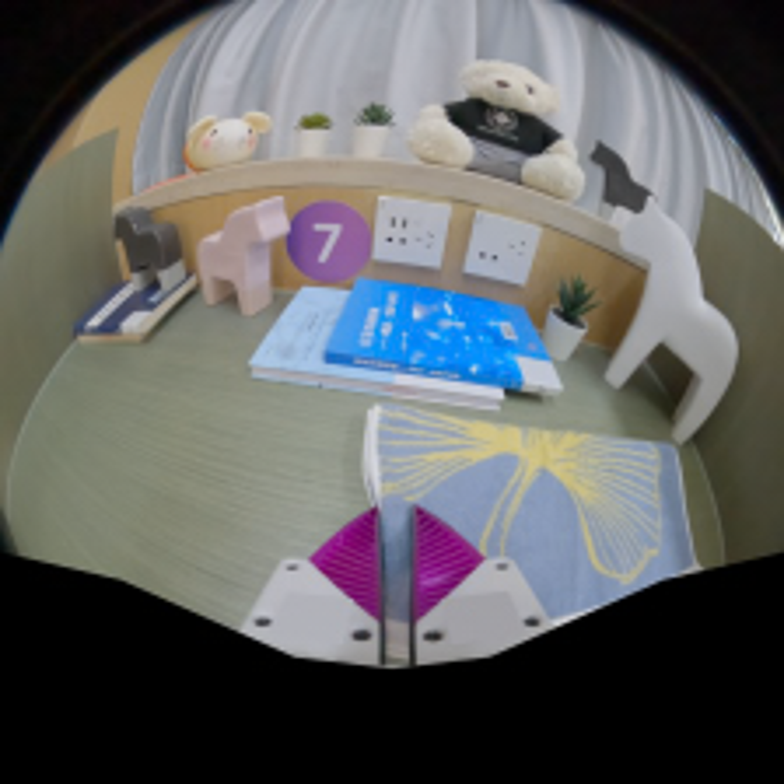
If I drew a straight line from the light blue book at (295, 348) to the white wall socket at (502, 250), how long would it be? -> 10.9 inches
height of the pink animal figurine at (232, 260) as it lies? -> 5.6 inches
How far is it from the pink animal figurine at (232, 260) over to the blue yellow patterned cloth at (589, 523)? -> 17.9 inches
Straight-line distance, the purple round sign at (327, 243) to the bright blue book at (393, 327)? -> 6.3 inches
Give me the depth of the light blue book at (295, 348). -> 11.7 inches
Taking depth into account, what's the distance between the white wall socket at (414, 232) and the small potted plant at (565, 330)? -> 8.8 inches
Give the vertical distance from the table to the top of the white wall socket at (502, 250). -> 5.5 inches
